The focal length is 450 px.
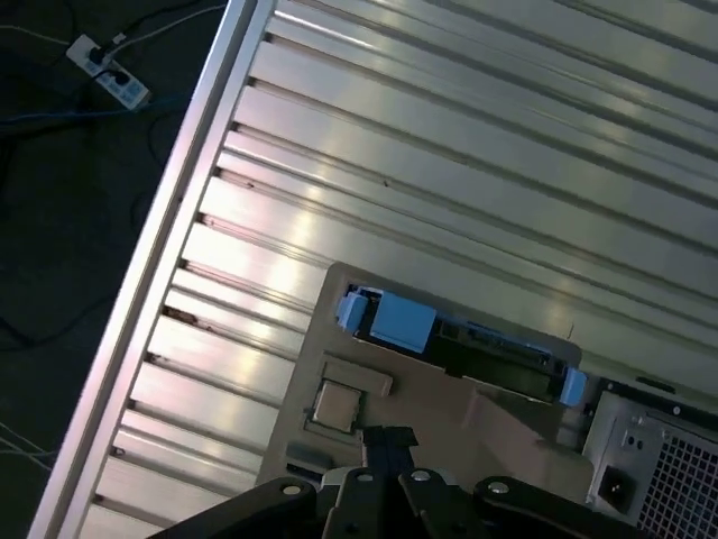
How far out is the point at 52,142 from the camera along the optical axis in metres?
1.186

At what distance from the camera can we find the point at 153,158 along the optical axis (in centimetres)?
119.6

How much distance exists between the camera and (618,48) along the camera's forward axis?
374mm

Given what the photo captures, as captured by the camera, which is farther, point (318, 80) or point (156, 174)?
point (156, 174)

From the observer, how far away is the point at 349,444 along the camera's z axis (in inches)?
13.45

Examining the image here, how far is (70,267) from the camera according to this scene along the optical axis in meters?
1.183

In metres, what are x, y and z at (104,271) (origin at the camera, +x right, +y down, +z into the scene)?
(-0.678, -0.013, 1.186)

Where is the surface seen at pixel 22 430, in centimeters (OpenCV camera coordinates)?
(-89.3, 41.3, 117.4)

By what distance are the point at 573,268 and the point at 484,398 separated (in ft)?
0.433

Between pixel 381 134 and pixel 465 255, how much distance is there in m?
0.122

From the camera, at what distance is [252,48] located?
36.3 centimetres

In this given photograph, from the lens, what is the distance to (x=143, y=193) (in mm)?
1193

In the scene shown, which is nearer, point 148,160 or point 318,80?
point 318,80

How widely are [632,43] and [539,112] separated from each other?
10.2cm

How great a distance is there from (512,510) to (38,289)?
1397mm

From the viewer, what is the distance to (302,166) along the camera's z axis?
1.198 ft

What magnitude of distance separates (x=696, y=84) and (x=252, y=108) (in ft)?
1.234

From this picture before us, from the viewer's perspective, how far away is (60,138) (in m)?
1.188

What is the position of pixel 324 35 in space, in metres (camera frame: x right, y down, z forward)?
(-0.027, -0.201, 0.369)

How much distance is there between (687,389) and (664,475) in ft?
0.370

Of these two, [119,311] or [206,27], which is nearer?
[119,311]
